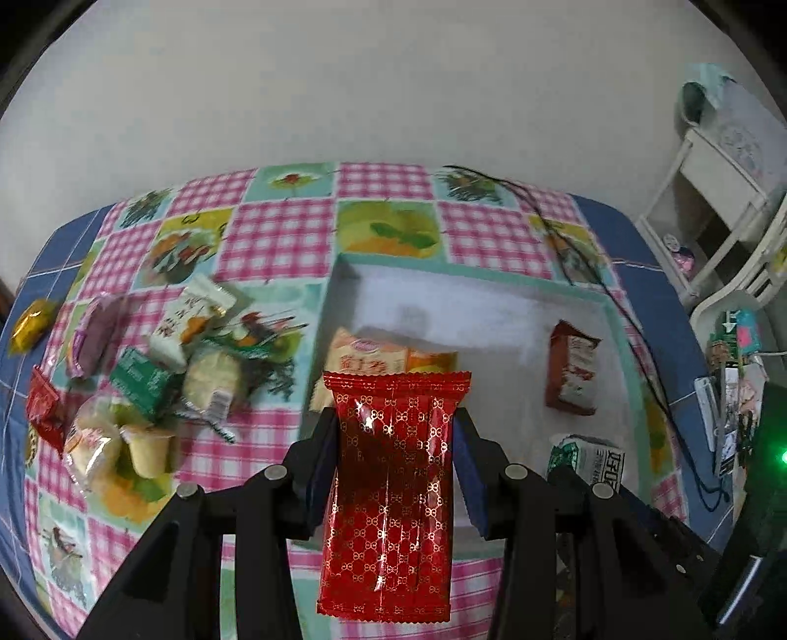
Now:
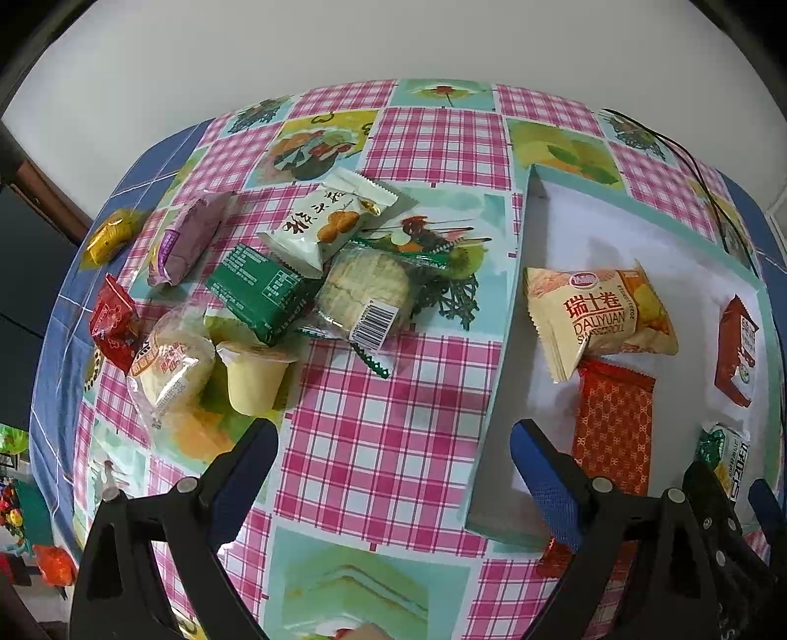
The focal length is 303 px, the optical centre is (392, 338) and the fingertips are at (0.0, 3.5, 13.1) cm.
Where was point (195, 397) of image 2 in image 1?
[112, 467]
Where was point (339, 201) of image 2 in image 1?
[194, 307]
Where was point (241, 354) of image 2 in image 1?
[137, 434]
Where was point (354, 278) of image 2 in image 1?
[204, 372]
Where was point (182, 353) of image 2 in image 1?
[98, 435]
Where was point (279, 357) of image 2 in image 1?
[163, 434]
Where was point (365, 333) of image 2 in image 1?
[213, 413]
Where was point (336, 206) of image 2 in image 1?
[192, 312]
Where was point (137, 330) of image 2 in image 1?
[63, 414]
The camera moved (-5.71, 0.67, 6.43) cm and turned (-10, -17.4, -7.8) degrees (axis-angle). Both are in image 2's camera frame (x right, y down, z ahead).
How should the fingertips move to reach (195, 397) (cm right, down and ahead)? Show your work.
In image 1: (112, 467)
Lens distortion: too large to triangulate
Estimated depth ~ 16.3 cm
Right of the camera ~ -12.8 cm
Down from the camera ~ 3.8 cm
From the fingertips = (right, down, depth) - fingertips = (-12.8, 3.8, 16.3) - (0.0, 3.5, 13.1) = (-12.8, 0.3, 3.2) cm
Would the fingertips close on that exact spot? no
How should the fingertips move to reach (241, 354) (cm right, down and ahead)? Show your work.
In image 1: (137, 434)
Lens distortion: too large to triangulate
Estimated depth ~ 13.9 cm
Right of the camera ~ -7.6 cm
Down from the camera ~ 0.8 cm
From the fingertips = (right, down, depth) - fingertips = (-7.6, 0.8, 13.9) - (0.0, 3.5, 13.1) = (-7.6, -2.7, 0.8) cm
Would the fingertips close on that exact spot? no
